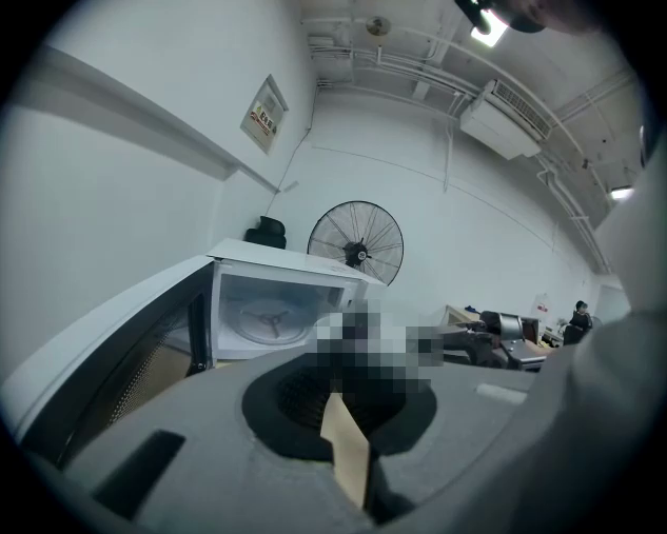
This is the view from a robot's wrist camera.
- Report the depth value at the spot at pixel (403, 192). Tell me briefly.
- Looks like 161 cm.
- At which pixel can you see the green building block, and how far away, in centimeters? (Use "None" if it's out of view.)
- None
- The spot at pixel (248, 173) — depth? Answer in a sentence.
- I'd say 109 cm.
- Point to the turntable, then give the depth in centimeters. (Use "None" if it's out of view.)
- (272, 319), 47 cm
